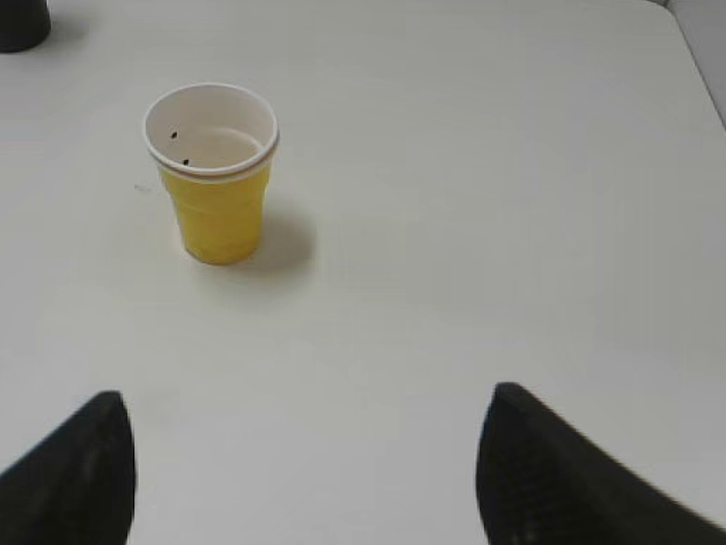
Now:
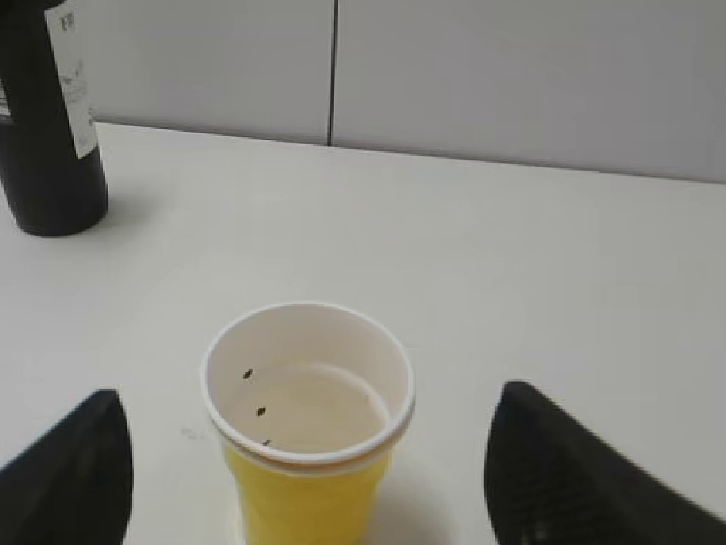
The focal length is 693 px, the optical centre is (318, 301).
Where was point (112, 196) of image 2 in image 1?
[54, 17]
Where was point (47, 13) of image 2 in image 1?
out of view
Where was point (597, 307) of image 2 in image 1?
[431, 90]
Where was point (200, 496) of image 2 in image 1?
[151, 225]
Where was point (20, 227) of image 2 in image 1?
out of view
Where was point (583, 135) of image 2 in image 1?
out of view
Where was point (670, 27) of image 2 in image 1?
out of view
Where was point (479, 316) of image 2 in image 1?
[345, 100]
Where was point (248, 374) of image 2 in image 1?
[174, 135]
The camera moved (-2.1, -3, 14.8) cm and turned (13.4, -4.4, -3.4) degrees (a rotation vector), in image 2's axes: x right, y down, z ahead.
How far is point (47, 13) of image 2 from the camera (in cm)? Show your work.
Match in image 1: out of view, so can't triangulate
Depth by eye ≈ 34.8 cm
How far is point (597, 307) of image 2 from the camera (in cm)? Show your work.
Match in image 1: (431, 90)
Lens distortion: small
With the camera's turn undone = (431, 90) rotated by (-13.4, 4.4, 3.4) degrees = (488, 265)
Parallax in x = 488 - 597 = -109 px
Pixels from centre = 488 - 318 = 170 px
Depth = (focal length * move right - pixels from centre * move ahead) / parallax = (693 * (-2.1) - 170 * 14.8) / (-109) = (-1455.3 - 2516) / (-109) = -3971.3 / (-109) = 36.4 cm
